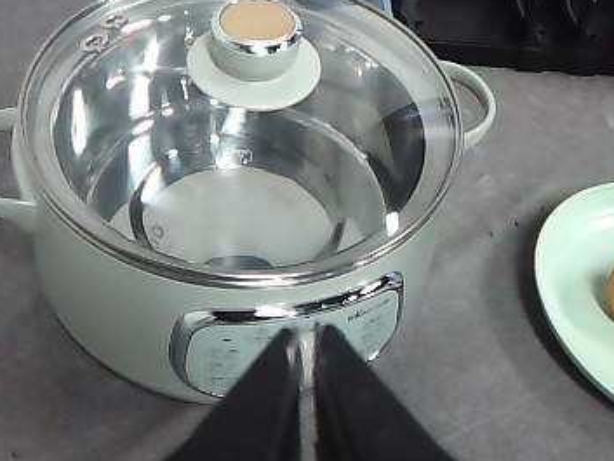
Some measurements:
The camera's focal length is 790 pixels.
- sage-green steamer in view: True.
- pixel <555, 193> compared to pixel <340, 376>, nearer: pixel <340, 376>
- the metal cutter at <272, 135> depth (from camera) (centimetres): No metal cutter visible.
